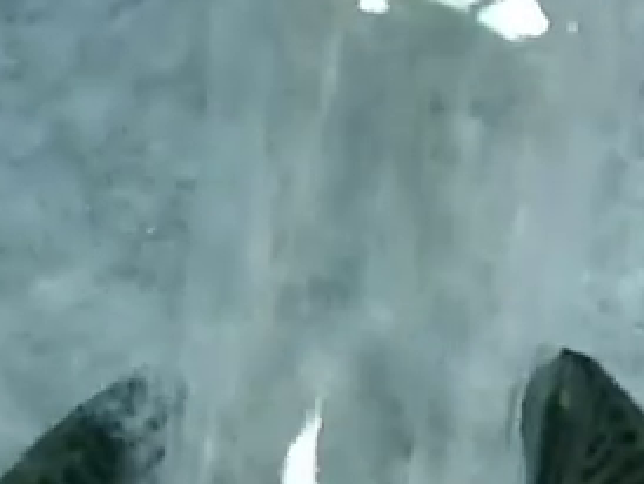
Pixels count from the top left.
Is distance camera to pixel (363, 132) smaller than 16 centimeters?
yes
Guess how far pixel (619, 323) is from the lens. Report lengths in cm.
13.8
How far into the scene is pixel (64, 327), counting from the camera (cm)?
13.3
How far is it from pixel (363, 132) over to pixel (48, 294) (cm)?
4.4
